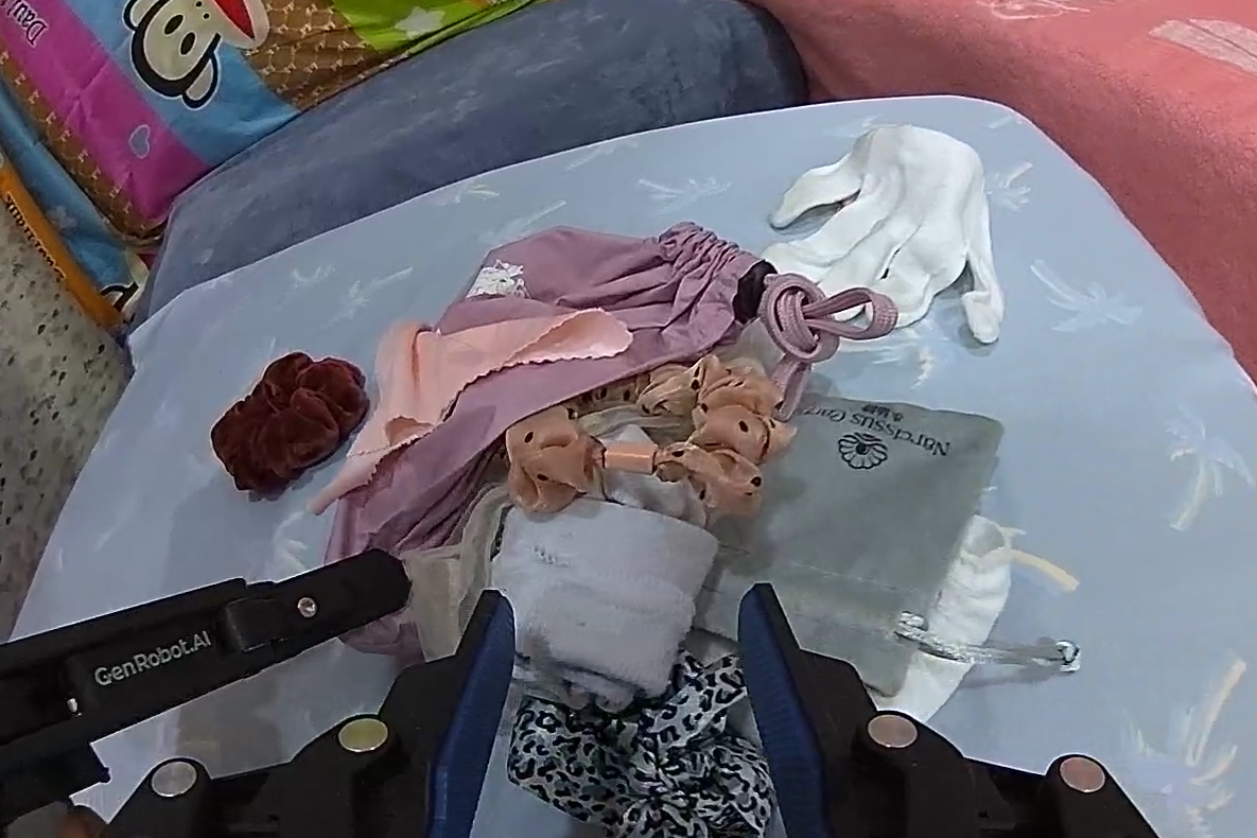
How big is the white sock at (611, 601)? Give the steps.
Actual size: about 4.7 cm
Edge pixels: (494, 559), (689, 630)
Apparent size = sqrt((689 - 494)^2 + (630 - 559)^2) = 208 px
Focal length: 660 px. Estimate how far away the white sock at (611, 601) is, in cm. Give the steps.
Depth = focal length * actual size / apparent size = 660 * 4.7 / 208 = 14.9 cm
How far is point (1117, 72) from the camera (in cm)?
25.4
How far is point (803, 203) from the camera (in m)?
0.266
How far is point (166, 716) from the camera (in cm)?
20.4
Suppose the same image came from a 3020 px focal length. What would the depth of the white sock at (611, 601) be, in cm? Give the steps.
Depth = focal length * actual size / apparent size = 3020 * 4.7 / 208 = 68.2 cm
